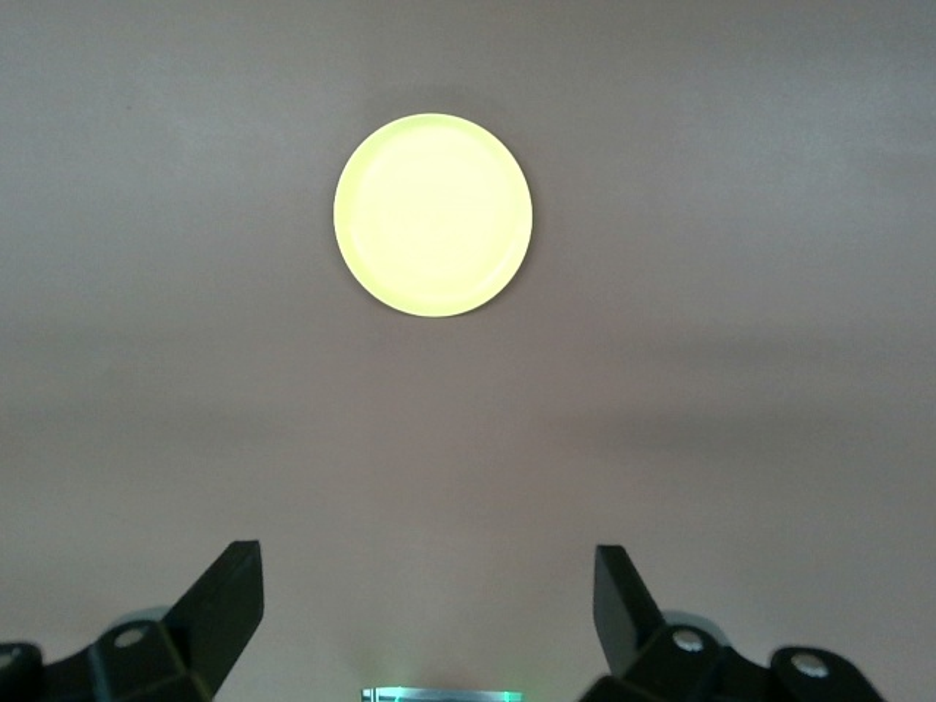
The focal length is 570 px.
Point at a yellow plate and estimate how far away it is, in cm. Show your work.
Position in the image: (433, 208)
Opposite edges: (432, 114), (432, 316)
Span in the image = 316 − 114 = 202 px
Actual span ≈ 18.6 cm
Distance from the camera = focal length × actual span ÷ span in the image = 570 × 18.6 ÷ 202 = 52.5 cm
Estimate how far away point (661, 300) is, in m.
0.559
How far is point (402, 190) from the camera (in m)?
0.534
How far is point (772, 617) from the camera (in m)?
0.646
